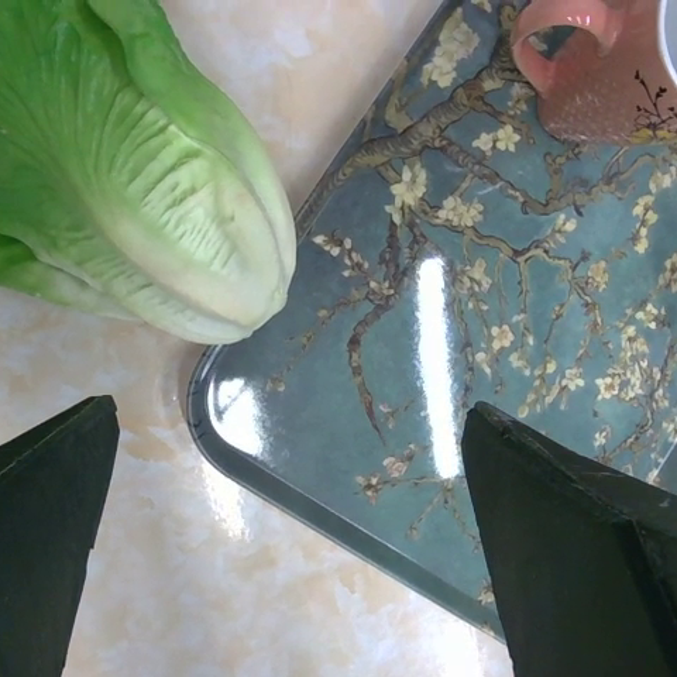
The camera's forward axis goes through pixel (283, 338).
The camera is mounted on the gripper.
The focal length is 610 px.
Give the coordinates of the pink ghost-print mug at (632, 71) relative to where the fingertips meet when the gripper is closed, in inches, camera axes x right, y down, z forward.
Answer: [6.0, -5.3, 4.4]
